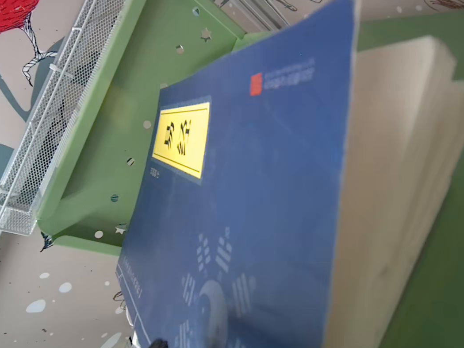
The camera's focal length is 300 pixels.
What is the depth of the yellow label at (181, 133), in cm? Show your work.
Actual size ≈ 3.1 cm
Opposite edges: (176, 168), (185, 106)
Size in pixels = √((185 - 176)² + (168 - 106)²) = 63 px
Distance = focal length × actual size / size in pixels = 300 × 3.1 / 63 = 14.8 cm
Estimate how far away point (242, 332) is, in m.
0.081
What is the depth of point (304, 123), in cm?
7.0
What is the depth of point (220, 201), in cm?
10.5
